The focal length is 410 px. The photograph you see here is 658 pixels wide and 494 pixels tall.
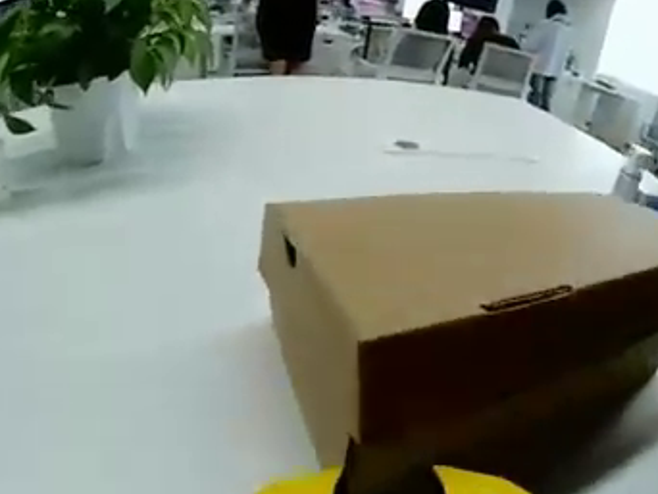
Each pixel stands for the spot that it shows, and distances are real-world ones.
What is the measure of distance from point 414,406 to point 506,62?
133.81 inches

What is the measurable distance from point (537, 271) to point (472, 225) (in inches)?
1.96

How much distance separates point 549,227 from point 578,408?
0.448ft

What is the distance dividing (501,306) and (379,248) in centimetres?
5.6

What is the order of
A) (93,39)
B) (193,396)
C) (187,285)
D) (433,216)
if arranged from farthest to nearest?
1. (93,39)
2. (187,285)
3. (193,396)
4. (433,216)

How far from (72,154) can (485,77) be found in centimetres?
313.4

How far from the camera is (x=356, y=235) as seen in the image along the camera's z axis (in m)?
0.172

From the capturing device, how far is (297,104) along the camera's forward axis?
2.586ft

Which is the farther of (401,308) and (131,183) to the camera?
(131,183)

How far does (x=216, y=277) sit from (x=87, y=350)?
12.0 cm

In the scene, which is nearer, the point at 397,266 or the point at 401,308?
the point at 401,308

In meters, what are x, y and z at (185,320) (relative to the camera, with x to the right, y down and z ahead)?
(-0.105, 0.050, 0.278)

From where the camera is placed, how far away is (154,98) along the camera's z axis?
833 millimetres

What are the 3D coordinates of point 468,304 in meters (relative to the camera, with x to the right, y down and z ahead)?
(0.041, 0.017, 0.115)

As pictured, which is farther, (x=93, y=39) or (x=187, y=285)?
(x=93, y=39)

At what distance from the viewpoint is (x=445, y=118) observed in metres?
0.803

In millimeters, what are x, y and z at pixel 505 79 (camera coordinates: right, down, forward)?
(1372, -1411, 2897)

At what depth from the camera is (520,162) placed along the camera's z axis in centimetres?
62.9

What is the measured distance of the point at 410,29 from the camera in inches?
91.16

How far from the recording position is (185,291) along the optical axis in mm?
304

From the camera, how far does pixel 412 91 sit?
1.013 metres

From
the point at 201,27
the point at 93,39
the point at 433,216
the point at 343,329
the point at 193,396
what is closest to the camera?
the point at 343,329

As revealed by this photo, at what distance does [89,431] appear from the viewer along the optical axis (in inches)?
7.63
